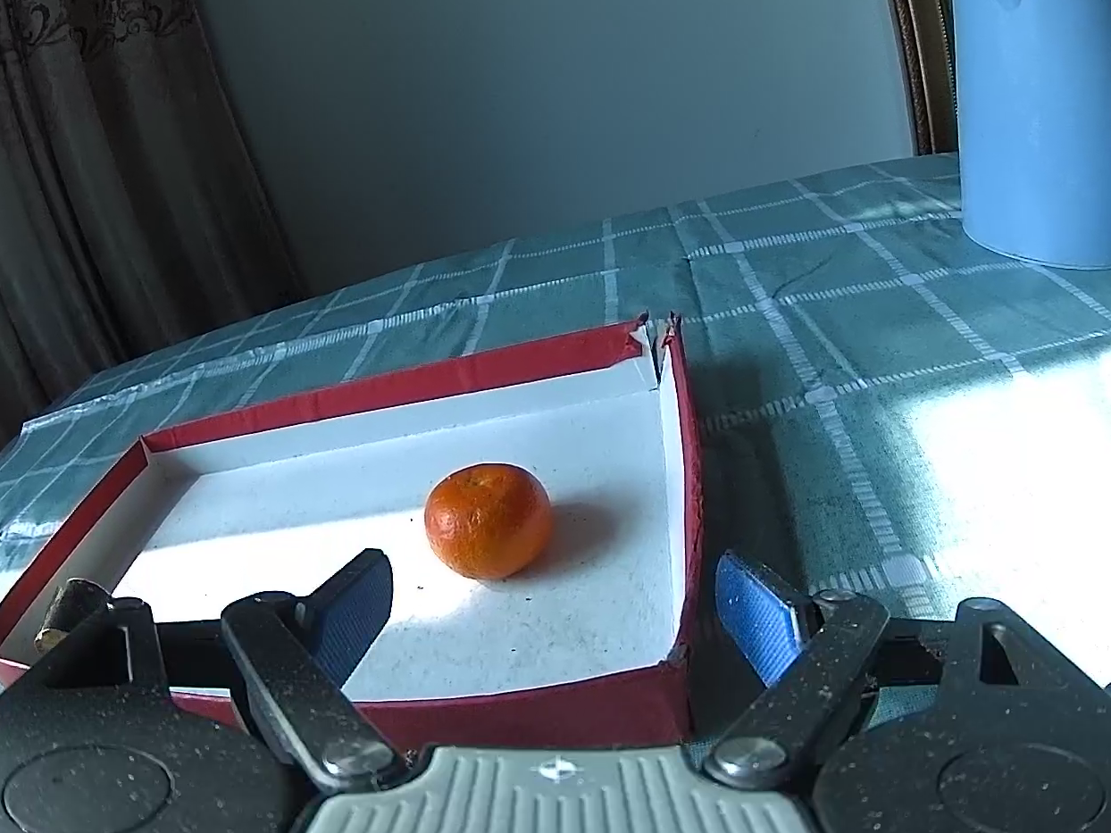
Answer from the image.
If something is placed just left of the blue kettle in the picture, is it on the side of the blue kettle that faces the orange located at (490, 516)? Format: JSON
=> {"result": "yes"}
A tight bounding box around the orange located at (490, 516) must grow to also include the blue kettle. Which side edge has to be pushed outward, the right or left one? Format: JSON
=> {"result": "right"}
If this picture were rotated 90 degrees counterclockwise, which of the orange located at (490, 516) or the blue kettle would be further left? Format: JSON
=> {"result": "the blue kettle"}
